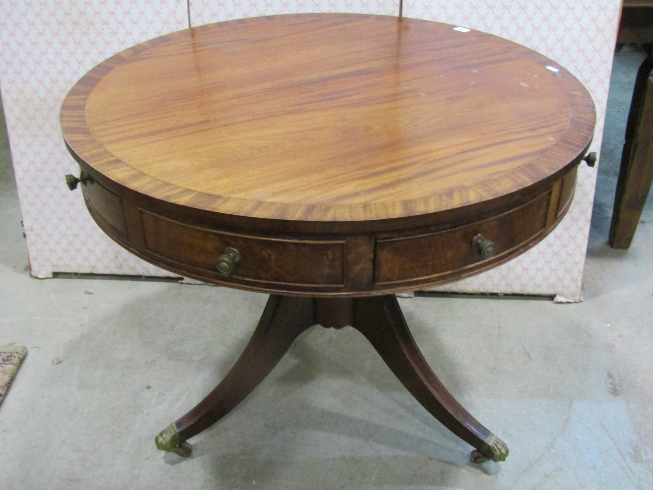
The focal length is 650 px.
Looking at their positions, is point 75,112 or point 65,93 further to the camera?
point 65,93

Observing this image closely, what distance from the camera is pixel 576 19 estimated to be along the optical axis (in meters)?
1.71

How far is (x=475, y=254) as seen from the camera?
0.95 m

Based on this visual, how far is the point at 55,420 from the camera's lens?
1576 millimetres

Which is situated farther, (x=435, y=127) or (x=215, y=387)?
(x=215, y=387)

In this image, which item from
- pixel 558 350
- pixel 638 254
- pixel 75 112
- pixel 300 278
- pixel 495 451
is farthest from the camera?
pixel 638 254

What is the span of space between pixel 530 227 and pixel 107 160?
25.6 inches

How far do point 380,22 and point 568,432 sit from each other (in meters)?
1.09

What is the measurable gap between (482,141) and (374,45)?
1.67 feet

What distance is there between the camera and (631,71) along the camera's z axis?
372 centimetres

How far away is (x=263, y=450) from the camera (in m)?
1.51

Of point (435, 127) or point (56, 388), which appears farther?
point (56, 388)

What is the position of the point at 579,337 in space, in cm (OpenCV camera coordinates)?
(72, 26, 185)

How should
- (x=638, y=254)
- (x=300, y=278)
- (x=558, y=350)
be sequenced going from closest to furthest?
(x=300, y=278) < (x=558, y=350) < (x=638, y=254)

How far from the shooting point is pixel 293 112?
44.3 inches

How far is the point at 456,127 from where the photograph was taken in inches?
41.9

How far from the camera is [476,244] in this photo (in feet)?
3.04

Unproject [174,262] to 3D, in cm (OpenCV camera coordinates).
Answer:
(-23, 3, 97)

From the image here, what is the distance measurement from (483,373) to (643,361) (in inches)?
17.3

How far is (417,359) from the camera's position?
4.78ft

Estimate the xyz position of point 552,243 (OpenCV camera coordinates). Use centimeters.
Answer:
(68, 0, 195)

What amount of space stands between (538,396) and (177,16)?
139 centimetres

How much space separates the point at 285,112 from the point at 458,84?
1.13ft
